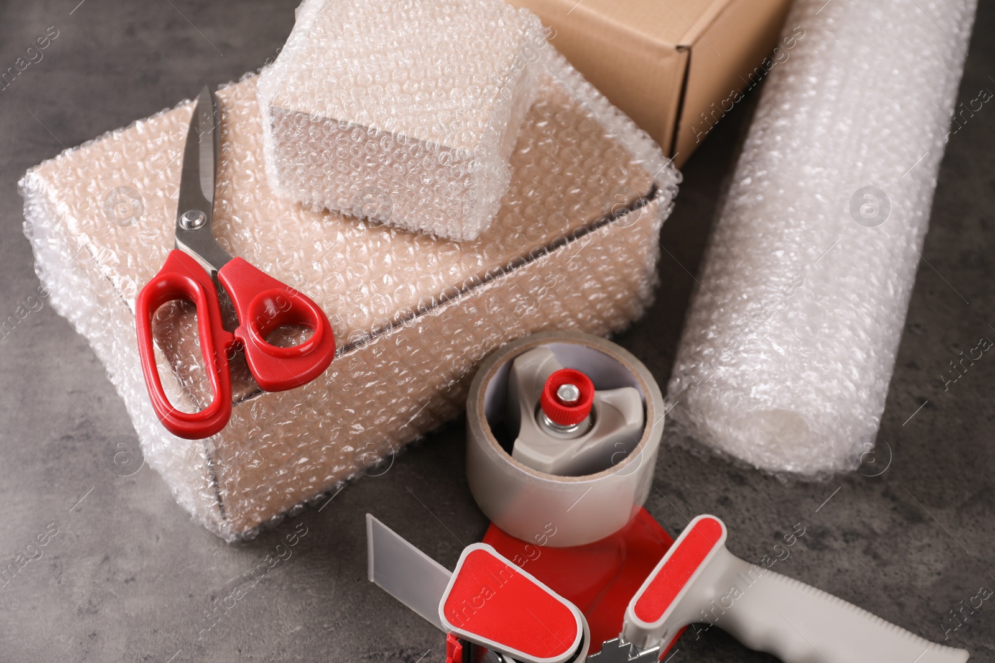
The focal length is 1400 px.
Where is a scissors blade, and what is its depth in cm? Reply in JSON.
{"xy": [200, 185], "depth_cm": 71.9}
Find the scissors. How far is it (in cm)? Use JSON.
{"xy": [243, 291], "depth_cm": 66.1}
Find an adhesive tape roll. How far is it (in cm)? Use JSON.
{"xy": [545, 490], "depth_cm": 70.4}
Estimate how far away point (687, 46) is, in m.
0.775
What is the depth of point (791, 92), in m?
0.861
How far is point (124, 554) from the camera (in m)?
0.742
